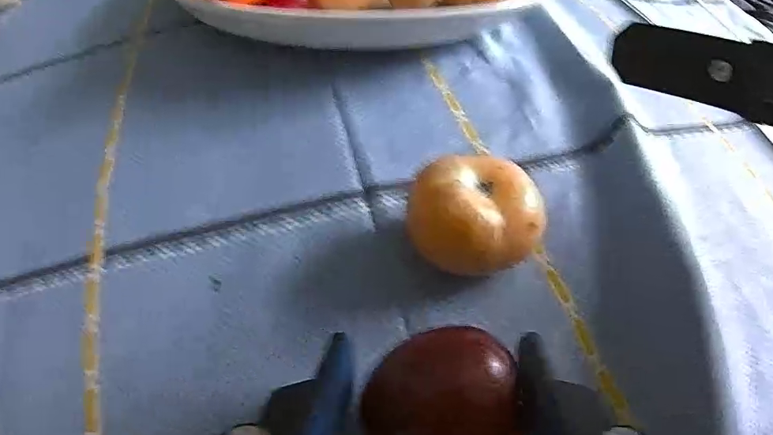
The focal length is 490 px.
When the dark red apple @ (443, 406) is moved over to the yellow apple @ (473, 214), does it end up farther from the camera or closer to it?
farther

Down or up in the picture: which way must the yellow apple @ (473, 214) go to end up at the dark red apple @ (443, 406)?
down

Is the yellow apple @ (473, 214) more than 3 inches wide from edge to edge?
No

